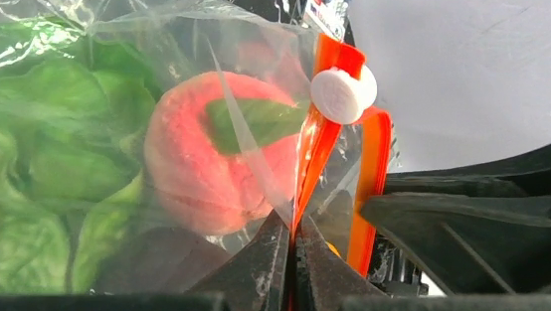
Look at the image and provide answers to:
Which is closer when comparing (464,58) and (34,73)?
(34,73)

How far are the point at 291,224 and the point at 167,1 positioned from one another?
31.0cm

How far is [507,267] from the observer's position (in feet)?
0.606

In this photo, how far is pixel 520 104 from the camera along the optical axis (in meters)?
0.606

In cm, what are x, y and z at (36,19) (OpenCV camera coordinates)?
(-15.9, -9.1, 29.5)

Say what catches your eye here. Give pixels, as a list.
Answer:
- white round slider [343,91]
- red-orange zipper [321,160]

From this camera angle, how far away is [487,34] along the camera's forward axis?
22.75 inches

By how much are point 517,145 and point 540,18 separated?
0.198m

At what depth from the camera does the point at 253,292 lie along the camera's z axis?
0.077 m

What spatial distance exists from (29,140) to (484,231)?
9.81 inches

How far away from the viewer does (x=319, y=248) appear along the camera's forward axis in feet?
0.341

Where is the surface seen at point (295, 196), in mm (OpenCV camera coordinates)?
(7, 13, 136)

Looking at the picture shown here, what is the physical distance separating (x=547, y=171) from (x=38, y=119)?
0.274 meters

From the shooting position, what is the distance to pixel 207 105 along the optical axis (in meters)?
0.183

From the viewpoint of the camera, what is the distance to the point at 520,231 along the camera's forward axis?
0.177 metres

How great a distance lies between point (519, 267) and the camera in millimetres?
182

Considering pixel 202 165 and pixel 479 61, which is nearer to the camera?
pixel 202 165

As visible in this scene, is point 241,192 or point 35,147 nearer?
point 241,192
